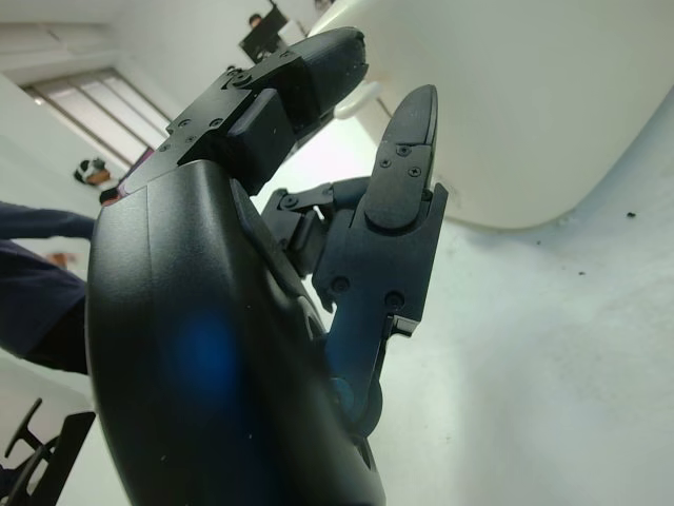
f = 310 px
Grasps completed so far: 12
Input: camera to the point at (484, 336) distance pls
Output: Approximately 177 mm.
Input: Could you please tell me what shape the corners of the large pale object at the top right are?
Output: Its visible lower corner is smoothly rounded.
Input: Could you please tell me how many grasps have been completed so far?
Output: So far, 12 grasps have been completed.
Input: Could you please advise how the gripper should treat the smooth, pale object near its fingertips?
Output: Approach slowly and touch it gently.
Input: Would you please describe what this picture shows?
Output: A black robotic gripper with jointed fingers reaches over a white surface towards a large, pale, smooth object, with a blurry room and people in the background.
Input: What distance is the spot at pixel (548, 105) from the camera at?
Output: Depth: 155 mm.
